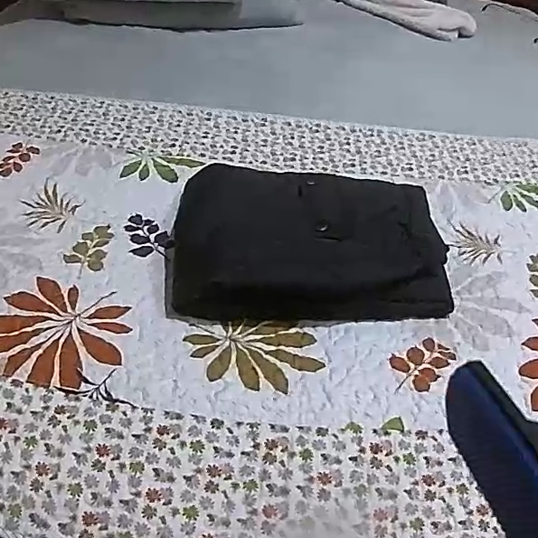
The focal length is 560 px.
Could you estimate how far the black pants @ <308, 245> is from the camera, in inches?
25.4 inches.
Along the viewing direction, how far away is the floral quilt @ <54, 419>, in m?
0.503 metres.
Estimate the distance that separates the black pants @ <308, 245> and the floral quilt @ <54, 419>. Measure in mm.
343 millimetres.
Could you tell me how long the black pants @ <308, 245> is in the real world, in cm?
34.9 centimetres.
